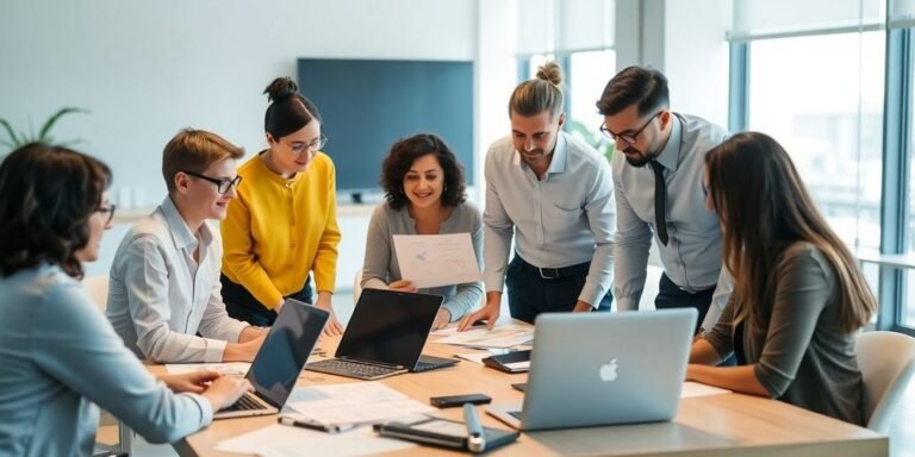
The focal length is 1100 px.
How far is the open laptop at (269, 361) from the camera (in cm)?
252.5
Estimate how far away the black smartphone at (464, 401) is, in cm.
250.0
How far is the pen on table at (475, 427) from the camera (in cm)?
212.9
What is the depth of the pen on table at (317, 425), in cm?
230.3
